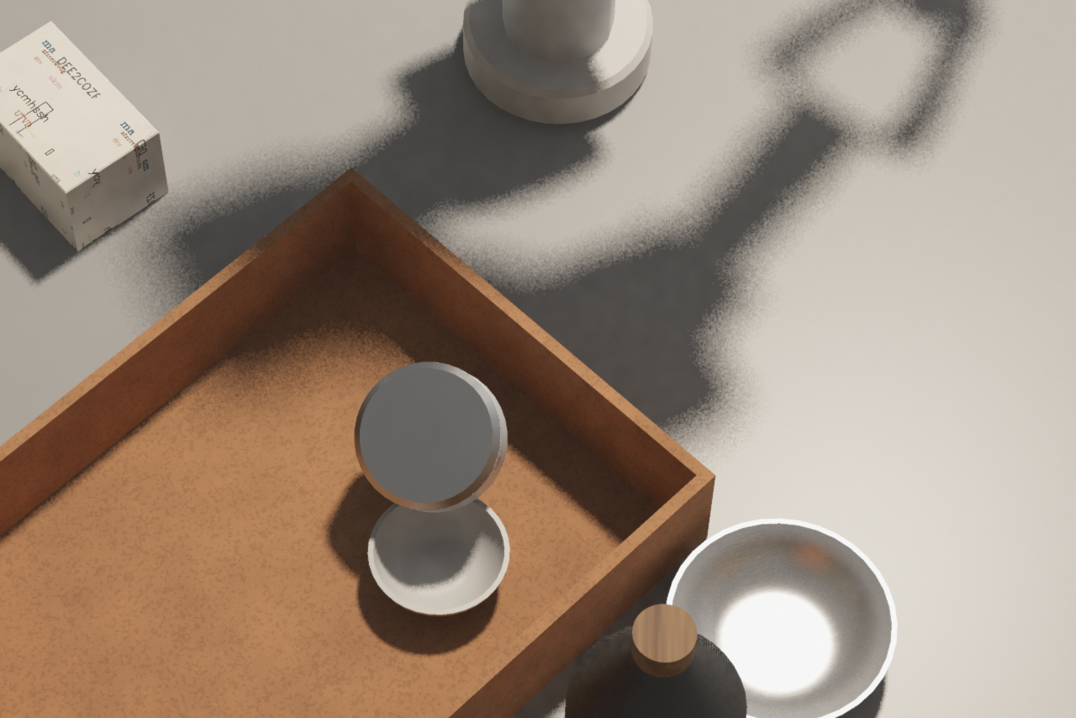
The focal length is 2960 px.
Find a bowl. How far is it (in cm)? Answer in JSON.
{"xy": [791, 615], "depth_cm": 171.4}
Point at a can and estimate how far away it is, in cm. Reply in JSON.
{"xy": [430, 437], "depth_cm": 168.7}
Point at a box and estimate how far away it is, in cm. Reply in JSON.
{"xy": [74, 139], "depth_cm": 180.7}
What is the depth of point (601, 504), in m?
1.751
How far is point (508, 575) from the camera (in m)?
1.726
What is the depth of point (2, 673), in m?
1.688
